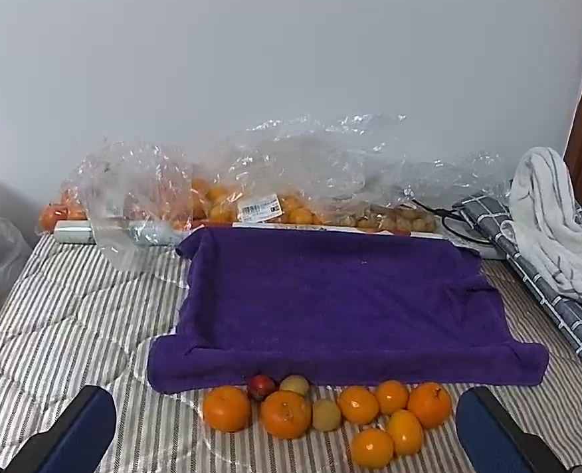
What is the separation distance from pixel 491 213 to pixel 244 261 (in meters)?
0.375

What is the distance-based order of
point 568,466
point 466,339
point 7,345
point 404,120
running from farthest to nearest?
1. point 404,120
2. point 466,339
3. point 7,345
4. point 568,466

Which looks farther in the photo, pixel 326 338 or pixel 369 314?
pixel 369 314

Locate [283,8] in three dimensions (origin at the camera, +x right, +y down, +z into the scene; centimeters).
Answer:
(-1.0, -32.5, 51.9)

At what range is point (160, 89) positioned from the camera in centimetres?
55.4

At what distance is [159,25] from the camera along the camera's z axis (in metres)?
0.505

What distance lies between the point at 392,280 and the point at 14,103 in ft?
2.048

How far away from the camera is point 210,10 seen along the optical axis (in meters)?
0.506

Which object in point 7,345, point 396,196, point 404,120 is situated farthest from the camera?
point 396,196

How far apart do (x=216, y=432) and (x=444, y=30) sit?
62.9cm

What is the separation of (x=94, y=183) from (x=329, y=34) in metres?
0.390

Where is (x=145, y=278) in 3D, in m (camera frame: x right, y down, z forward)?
(-0.173, 0.048, 0.466)

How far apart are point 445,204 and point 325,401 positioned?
1.390ft

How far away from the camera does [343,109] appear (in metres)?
0.610

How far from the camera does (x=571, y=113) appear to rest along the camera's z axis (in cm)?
65.8

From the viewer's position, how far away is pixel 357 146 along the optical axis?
1.912 feet

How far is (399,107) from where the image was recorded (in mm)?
620

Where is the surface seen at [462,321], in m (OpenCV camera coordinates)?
(0.199, 0.096, 0.439)

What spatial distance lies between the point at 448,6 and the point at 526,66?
0.190 metres

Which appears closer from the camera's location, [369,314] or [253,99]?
[369,314]

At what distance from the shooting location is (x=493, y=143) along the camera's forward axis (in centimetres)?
67.4

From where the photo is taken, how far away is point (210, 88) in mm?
566

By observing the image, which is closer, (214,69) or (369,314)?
(369,314)
